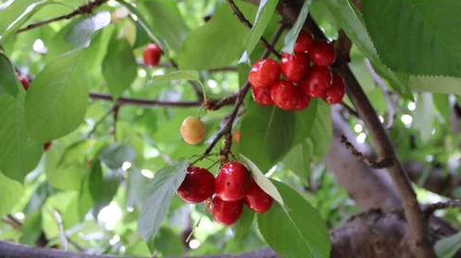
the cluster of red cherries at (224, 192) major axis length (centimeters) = 5.3
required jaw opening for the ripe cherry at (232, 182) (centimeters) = 1.8
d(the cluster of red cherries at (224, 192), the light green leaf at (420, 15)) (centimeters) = 14.5
